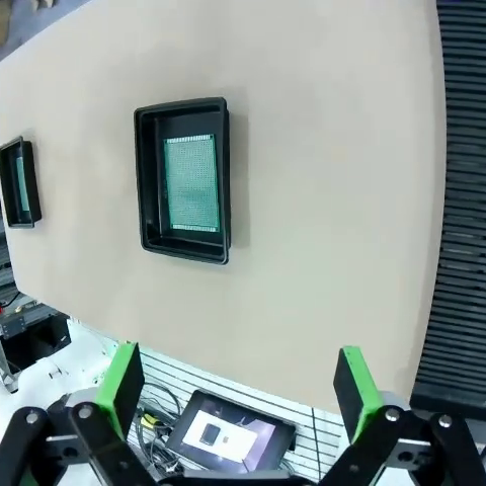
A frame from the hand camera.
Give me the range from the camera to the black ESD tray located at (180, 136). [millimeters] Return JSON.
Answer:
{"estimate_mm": 438}
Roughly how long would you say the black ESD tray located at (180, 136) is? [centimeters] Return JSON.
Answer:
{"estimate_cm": 19.1}
